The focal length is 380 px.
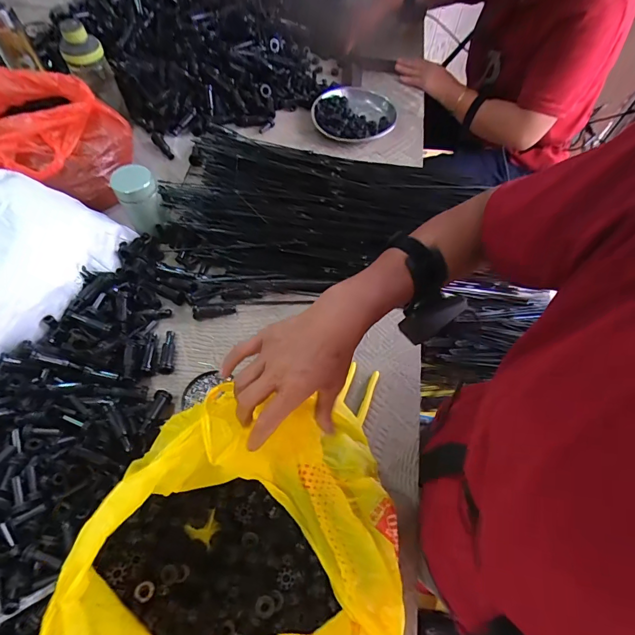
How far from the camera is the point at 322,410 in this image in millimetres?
360

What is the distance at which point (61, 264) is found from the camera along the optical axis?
1.785 ft

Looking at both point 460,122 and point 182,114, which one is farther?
point 460,122

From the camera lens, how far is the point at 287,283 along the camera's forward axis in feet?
2.089

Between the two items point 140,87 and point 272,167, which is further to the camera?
point 140,87

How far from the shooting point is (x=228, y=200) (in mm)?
645

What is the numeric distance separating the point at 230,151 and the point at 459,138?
71.0cm

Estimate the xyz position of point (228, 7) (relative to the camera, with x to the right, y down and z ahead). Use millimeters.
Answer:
(-196, -687, 842)

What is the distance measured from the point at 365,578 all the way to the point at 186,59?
0.984 meters

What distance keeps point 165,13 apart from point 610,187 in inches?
43.91

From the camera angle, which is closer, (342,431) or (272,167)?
(342,431)

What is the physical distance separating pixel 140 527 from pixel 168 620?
9.2 cm

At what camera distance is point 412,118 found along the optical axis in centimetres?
93.3

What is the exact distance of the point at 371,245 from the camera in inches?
25.39

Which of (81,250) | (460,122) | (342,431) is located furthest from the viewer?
(460,122)

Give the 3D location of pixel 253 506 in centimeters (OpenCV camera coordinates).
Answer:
(-7.2, 21.1, 42.5)

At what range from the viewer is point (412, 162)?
82.3 cm

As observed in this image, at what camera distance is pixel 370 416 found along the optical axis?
1.776ft

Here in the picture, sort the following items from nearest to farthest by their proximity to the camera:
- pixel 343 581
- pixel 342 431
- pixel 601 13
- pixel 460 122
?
pixel 343 581 < pixel 342 431 < pixel 601 13 < pixel 460 122

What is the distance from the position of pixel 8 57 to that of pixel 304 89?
0.610 m

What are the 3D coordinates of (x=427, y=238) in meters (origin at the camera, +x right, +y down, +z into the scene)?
(0.109, -0.078, 0.375)

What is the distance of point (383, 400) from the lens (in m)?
0.551

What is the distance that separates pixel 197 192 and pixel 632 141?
579 millimetres
